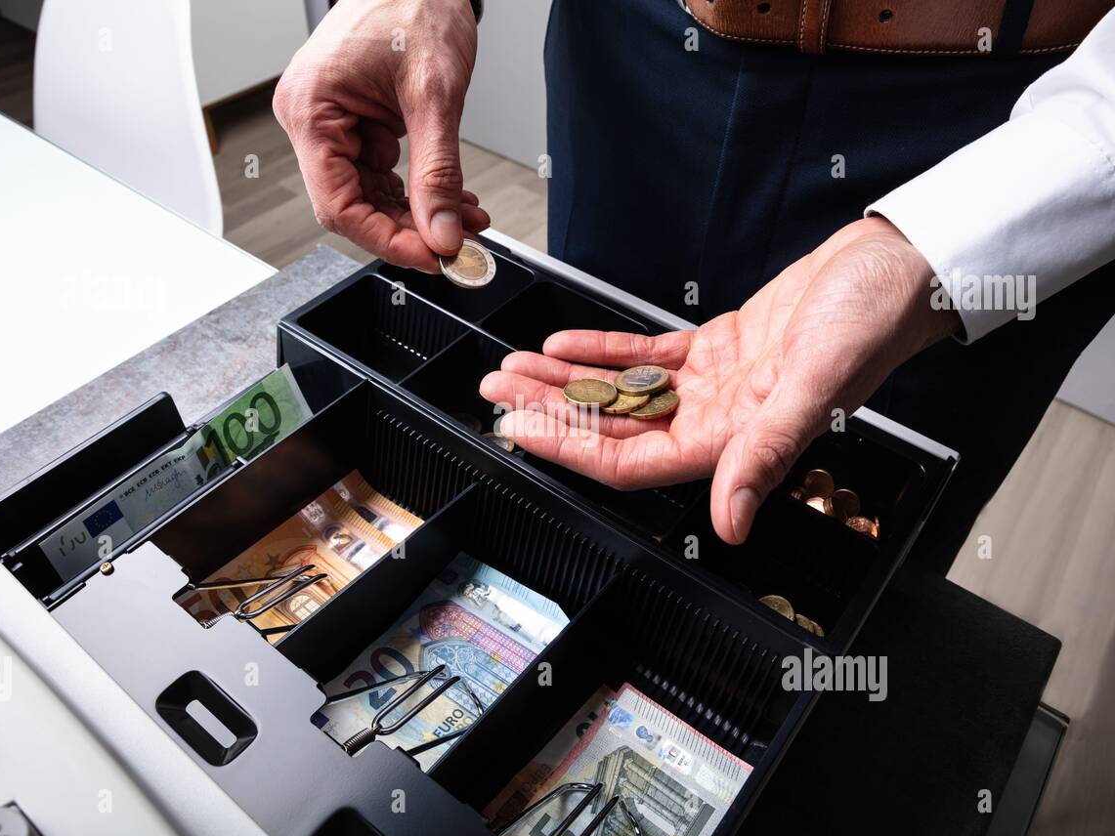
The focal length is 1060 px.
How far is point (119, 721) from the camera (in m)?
0.29
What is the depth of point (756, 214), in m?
0.52
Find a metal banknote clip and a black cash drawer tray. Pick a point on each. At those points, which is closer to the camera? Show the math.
Metal banknote clip: pixel (407, 714), depth ~ 39.9 cm
Black cash drawer tray: pixel (495, 519), depth ~ 44.1 cm
Compare the depths: 39.9 < 44.1
Closer to the camera: metal banknote clip
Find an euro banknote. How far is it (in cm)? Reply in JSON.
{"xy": [177, 473], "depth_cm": 42.9}
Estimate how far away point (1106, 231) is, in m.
0.41
